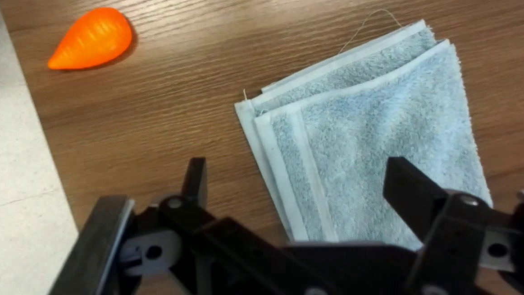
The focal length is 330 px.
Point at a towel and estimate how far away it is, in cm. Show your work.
Position in the image: (331, 135)
Edges: (281, 198), (471, 129)
Span in pixels = √((471 − 281)² + (198 − 129)²) = 202 px
Actual span ≈ 17.6 cm
Distance from the camera = focal length × actual span / span in pixels = 330 × 17.6 / 202 = 28.8 cm
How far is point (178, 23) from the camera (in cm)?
27.7
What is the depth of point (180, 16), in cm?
27.6
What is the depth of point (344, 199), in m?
0.293
